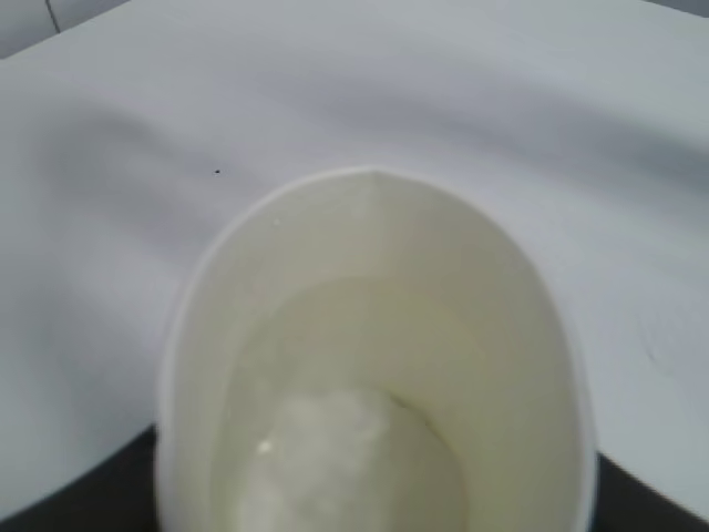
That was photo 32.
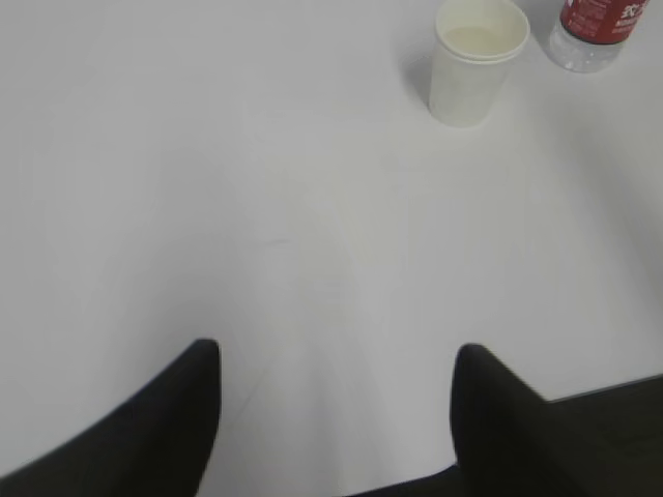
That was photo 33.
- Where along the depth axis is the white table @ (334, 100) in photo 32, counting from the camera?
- From where the picture was taken, the white table @ (334, 100) in photo 32 is about 0.416 m away.
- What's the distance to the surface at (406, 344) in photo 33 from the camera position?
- The depth of the surface at (406, 344) in photo 33 is 0.343 m.
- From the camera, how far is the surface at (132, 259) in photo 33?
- The z-distance from the camera to the surface at (132, 259) in photo 33 is 0.379 m.
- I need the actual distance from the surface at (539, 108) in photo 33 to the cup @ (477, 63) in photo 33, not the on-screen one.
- The straight-line distance between the surface at (539, 108) in photo 33 and the cup @ (477, 63) in photo 33 is 0.112 m.
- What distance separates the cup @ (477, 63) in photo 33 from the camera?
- The distance from the camera to the cup @ (477, 63) in photo 33 is 0.366 m.
